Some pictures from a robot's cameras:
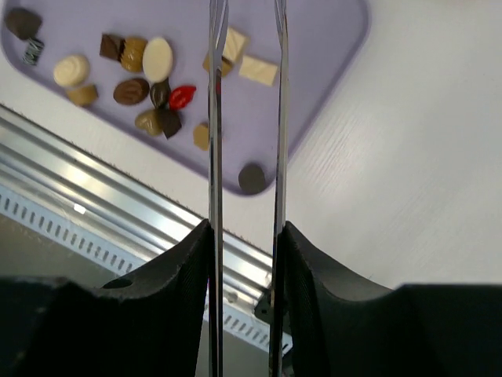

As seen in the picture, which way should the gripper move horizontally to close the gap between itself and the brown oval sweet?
left
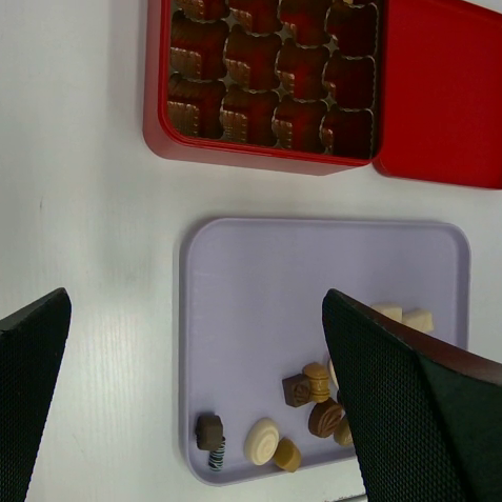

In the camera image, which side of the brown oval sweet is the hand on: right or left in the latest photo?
left
